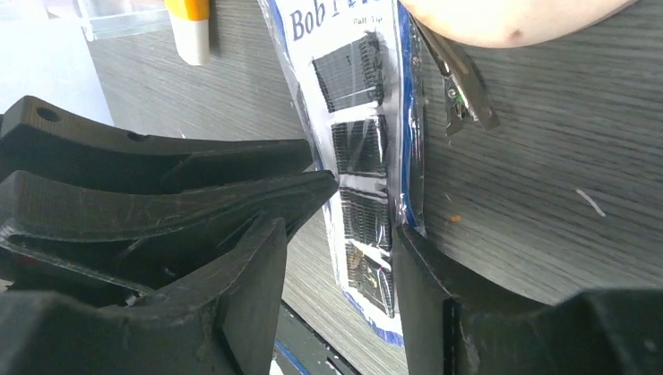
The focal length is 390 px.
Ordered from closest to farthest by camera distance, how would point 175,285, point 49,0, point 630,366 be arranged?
point 630,366 < point 175,285 < point 49,0

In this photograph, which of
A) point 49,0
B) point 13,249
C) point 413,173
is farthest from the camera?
point 49,0

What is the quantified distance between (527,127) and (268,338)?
9.8 centimetres

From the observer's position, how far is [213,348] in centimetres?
6.7

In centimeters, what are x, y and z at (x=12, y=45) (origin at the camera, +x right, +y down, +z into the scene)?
(-46.0, -20.6, 56.9)

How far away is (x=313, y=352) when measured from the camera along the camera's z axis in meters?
0.31

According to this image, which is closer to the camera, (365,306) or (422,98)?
(422,98)

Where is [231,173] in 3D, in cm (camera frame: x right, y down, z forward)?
(-4.7, -0.7, 18.3)

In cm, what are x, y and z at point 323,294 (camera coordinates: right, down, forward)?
(-0.5, 7.1, 25.6)

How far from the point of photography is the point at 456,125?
0.13 meters

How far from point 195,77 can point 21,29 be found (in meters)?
0.47

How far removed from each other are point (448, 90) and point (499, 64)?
0.02m

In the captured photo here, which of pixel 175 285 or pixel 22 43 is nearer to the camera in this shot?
pixel 175 285

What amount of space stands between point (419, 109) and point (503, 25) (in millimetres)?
47

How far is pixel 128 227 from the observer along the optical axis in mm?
128

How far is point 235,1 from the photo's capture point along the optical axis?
21.1 centimetres

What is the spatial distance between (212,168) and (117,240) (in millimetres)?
54

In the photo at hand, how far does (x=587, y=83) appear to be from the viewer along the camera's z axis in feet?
0.31

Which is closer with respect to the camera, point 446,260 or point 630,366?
point 630,366

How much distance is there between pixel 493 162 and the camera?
124mm

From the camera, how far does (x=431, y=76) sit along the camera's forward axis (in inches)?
5.11

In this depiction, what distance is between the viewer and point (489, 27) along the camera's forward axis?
0.10 metres

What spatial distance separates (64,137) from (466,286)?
147mm
